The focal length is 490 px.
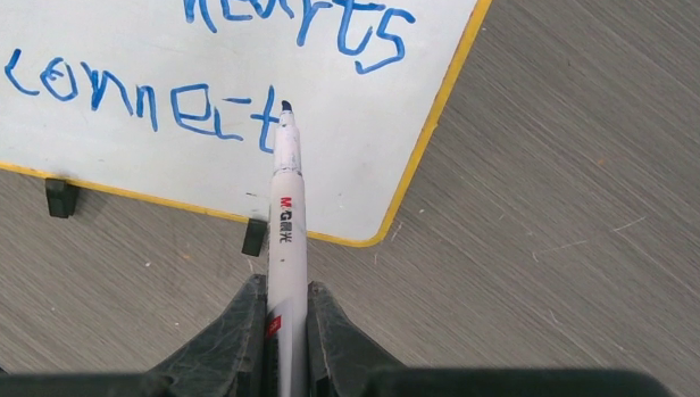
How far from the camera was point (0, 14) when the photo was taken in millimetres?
246

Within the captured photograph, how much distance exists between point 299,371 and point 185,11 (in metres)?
0.20

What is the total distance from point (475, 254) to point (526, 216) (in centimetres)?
5.0

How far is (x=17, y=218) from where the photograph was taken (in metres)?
0.34

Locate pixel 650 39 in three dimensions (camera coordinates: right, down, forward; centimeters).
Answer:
(23.9, -12.6, 42.7)

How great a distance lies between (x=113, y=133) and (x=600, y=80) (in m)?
0.37

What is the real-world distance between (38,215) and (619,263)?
45.0 cm

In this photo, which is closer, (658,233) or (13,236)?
(13,236)

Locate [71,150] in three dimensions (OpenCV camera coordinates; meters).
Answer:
(-0.184, -0.032, 0.309)

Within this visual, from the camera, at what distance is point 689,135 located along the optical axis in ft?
1.39

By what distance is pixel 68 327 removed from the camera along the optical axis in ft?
1.11

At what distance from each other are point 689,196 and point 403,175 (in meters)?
0.26

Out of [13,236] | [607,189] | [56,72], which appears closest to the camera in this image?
[56,72]

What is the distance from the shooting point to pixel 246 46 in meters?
0.25

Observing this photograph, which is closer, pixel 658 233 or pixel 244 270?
pixel 244 270

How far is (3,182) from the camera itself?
343mm

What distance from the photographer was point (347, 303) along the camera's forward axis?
1.221 ft

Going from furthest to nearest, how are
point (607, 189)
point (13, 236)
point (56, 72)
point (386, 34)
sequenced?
point (607, 189), point (13, 236), point (56, 72), point (386, 34)

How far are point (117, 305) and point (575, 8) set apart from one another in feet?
1.40

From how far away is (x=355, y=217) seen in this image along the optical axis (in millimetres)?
331

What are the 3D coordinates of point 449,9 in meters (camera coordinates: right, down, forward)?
(0.044, -0.085, 0.232)

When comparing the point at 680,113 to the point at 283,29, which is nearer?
the point at 283,29

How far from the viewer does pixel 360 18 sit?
238 millimetres
